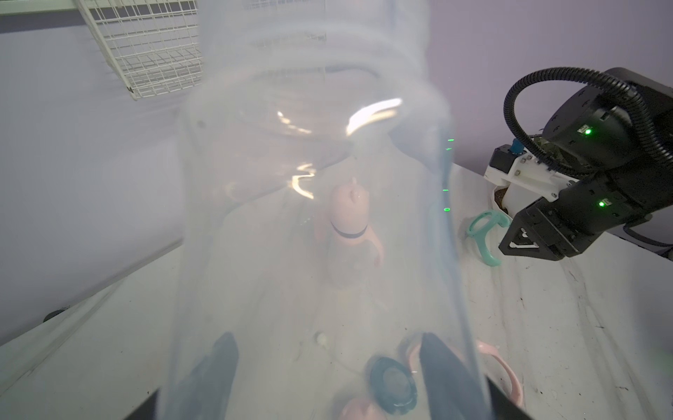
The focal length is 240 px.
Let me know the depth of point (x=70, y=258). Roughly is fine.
407 mm
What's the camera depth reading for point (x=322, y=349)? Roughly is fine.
327 mm
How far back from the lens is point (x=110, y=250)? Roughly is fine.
443 mm
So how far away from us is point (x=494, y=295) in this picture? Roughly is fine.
417 mm
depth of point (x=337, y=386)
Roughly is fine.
285 mm
